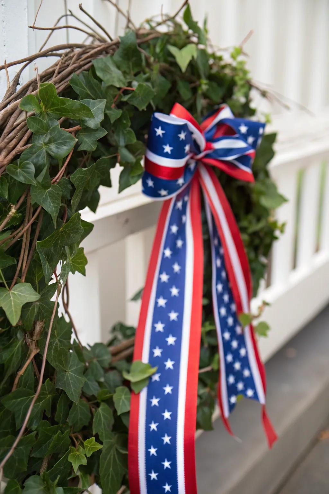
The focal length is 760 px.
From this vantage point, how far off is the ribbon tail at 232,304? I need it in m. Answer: about 1.009 meters
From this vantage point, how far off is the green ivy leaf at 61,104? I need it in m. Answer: about 0.720 meters
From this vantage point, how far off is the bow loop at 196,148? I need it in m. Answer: about 0.923 meters
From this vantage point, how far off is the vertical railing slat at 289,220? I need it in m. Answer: about 1.491 meters
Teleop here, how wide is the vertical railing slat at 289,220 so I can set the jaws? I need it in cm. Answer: about 3.5 centimeters
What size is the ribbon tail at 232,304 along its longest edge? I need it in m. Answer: about 0.368 meters
